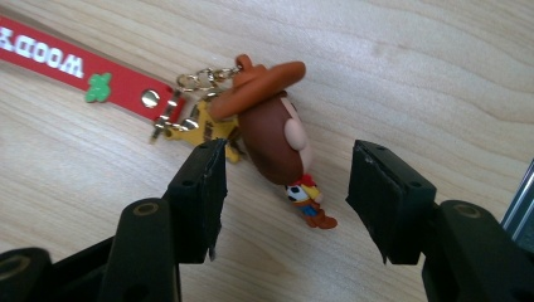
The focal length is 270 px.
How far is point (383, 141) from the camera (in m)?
0.13
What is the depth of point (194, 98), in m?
0.12
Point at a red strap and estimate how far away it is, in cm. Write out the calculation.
Pixel: (32, 49)
Opposite edges: (73, 86), (87, 52)
Size in pixels = sqrt((87 - 73)**2 + (86 - 52)**2) = 37 px
Actual size ~ 1.5 cm
Depth = focal length * actual size / size in pixels = 270 * 1.5 / 37 = 10.9 cm
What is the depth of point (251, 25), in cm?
12.0
